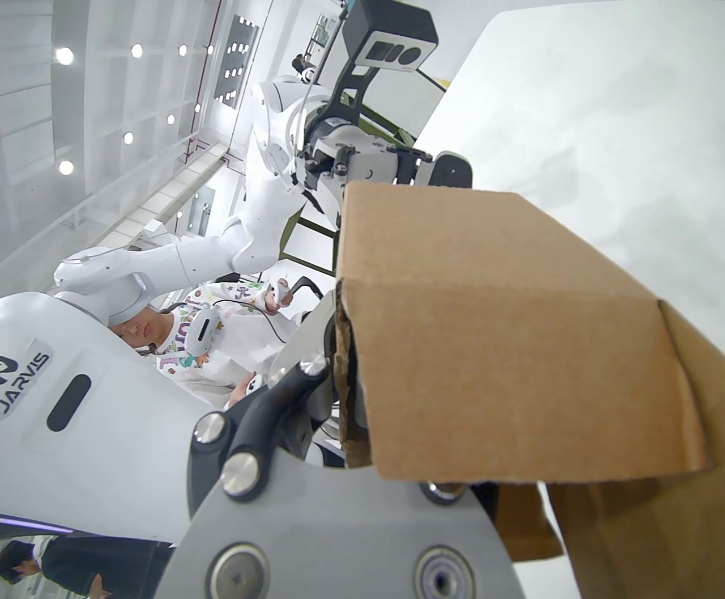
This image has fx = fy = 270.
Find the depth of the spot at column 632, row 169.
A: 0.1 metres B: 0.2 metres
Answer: B
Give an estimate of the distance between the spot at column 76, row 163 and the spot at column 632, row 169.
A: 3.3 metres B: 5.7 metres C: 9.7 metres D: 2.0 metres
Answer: B
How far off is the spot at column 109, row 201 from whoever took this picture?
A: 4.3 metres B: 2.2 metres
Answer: A
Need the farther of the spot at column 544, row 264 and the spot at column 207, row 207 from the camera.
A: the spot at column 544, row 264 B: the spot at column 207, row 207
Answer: B
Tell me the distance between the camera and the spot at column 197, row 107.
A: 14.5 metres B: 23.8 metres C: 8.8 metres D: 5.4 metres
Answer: D
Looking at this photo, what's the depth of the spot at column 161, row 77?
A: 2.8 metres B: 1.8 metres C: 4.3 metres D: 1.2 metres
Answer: C
